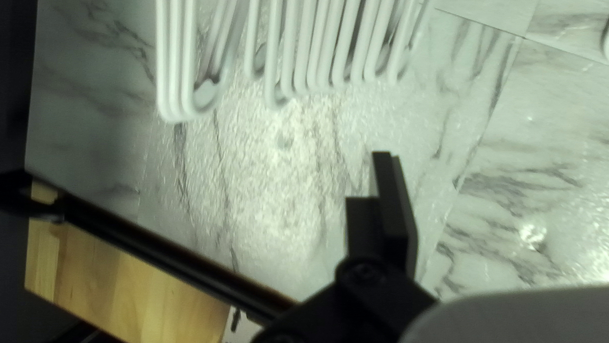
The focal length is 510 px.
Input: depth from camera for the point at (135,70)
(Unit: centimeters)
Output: 54
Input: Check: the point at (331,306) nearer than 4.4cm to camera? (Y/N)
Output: N.
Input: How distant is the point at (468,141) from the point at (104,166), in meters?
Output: 0.39
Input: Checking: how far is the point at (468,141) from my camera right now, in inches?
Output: 17
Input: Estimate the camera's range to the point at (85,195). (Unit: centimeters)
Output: 61
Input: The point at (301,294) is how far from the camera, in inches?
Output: 21
